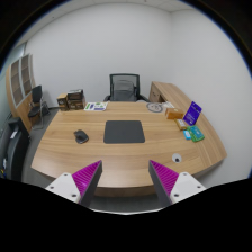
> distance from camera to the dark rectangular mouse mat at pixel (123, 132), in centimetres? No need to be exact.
65 cm
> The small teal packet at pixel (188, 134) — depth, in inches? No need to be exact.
25 in
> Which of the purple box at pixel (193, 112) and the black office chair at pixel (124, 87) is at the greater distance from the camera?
the black office chair
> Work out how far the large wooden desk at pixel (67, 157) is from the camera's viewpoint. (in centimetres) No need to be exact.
47 cm
